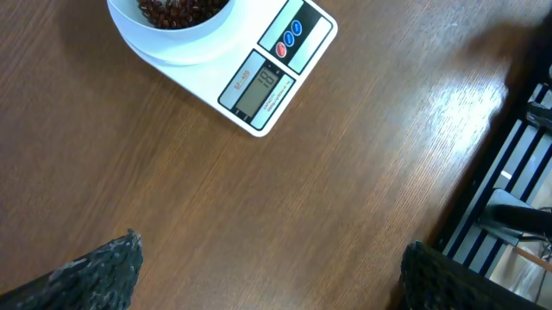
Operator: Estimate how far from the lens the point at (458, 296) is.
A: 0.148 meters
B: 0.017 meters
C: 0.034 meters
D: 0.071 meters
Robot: D
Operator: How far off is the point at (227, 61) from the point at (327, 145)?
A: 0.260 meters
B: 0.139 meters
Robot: B
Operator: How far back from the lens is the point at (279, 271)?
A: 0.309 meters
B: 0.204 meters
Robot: A
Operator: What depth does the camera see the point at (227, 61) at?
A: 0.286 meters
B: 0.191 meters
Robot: A
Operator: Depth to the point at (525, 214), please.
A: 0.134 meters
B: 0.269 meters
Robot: B
